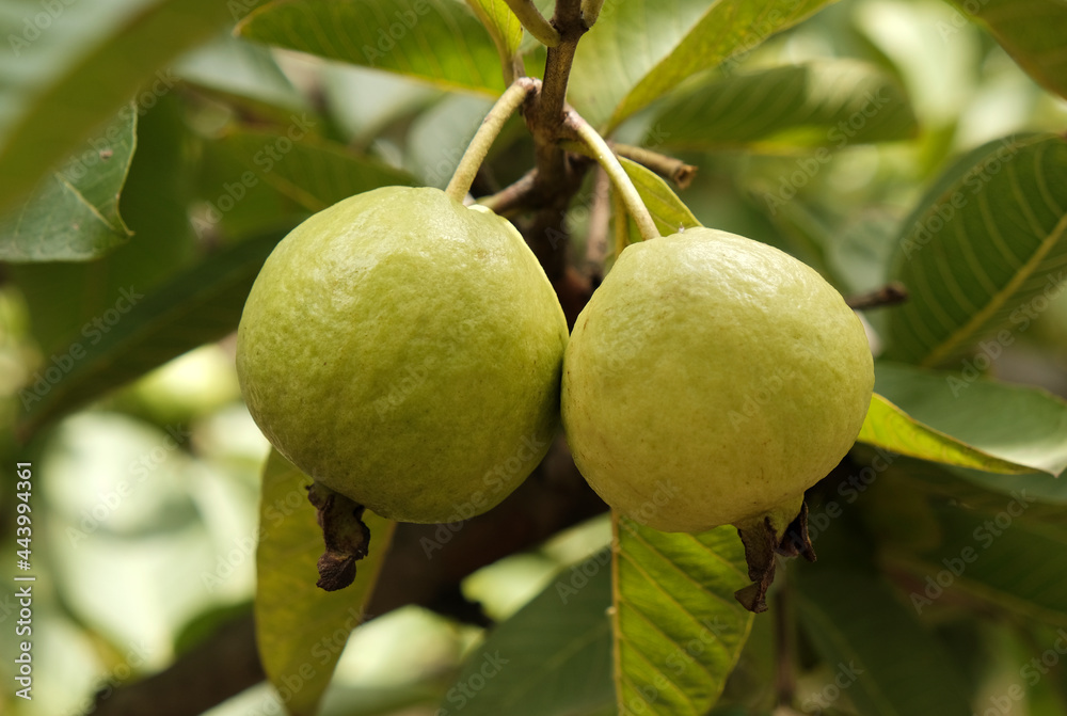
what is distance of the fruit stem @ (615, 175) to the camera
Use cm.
27.9 cm, roughly.
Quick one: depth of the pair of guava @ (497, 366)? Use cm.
That's 25.2 cm.
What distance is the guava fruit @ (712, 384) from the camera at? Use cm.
It's 24.0 cm away.
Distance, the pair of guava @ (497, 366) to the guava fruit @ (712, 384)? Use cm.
Just about 4.4 cm.
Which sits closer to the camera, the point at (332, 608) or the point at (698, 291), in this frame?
Going with the point at (698, 291).
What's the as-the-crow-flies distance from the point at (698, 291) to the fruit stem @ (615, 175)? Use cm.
Roughly 4.4 cm in a straight line.
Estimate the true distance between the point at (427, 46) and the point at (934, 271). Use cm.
Estimated: 17.8 cm.
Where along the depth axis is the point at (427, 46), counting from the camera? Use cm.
Roughly 36.2 cm.
